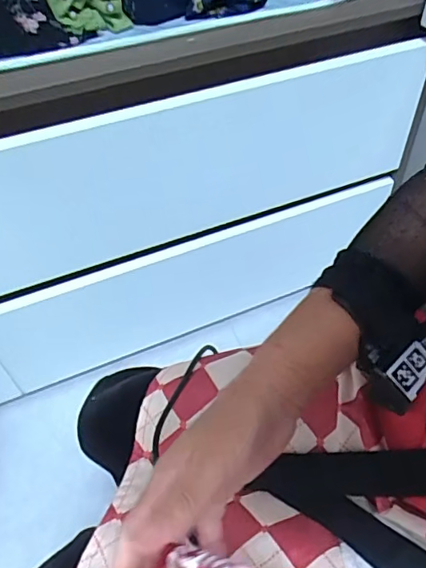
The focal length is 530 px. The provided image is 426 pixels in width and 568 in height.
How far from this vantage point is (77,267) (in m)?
0.812

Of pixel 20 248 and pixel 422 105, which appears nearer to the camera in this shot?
pixel 20 248

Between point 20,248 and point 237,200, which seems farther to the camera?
point 237,200

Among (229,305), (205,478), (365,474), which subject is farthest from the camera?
(229,305)

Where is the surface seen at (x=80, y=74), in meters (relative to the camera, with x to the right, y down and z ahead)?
(-0.154, -0.245, 0.635)

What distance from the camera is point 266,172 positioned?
819mm

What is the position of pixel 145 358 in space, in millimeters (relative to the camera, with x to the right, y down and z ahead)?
(-133, 147, 1058)

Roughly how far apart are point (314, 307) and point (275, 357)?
45 millimetres

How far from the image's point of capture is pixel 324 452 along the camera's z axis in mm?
428

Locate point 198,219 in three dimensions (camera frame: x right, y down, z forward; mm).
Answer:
(-22, -102, 840)

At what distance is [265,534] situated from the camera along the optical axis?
379 mm

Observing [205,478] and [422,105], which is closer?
[205,478]

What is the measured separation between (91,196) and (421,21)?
1.703ft

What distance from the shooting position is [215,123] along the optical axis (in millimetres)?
704

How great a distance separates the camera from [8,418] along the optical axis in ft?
3.103

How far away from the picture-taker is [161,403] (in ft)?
1.569

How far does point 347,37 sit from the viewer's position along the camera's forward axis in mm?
712

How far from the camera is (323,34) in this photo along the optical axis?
2.292 ft

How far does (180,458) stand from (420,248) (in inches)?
7.88

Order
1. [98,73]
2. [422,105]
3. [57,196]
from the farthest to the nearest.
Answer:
[422,105] → [57,196] → [98,73]

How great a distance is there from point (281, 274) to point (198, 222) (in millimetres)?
267

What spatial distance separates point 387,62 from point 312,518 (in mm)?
634

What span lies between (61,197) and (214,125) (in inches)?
8.73
